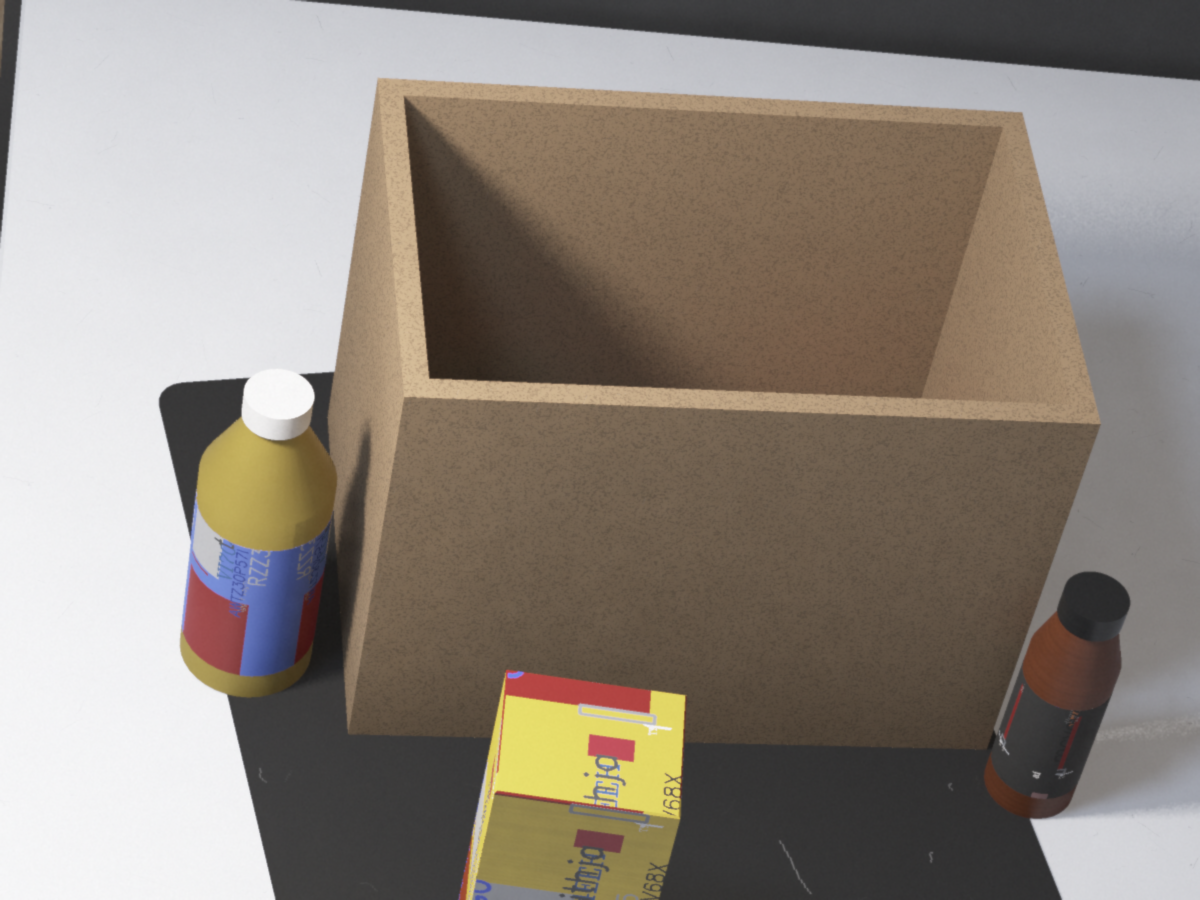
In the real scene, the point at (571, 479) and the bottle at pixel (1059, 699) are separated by 0.25 m, point to point.
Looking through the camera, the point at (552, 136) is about 1.77 m away.
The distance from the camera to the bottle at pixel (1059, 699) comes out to 1.73 m.
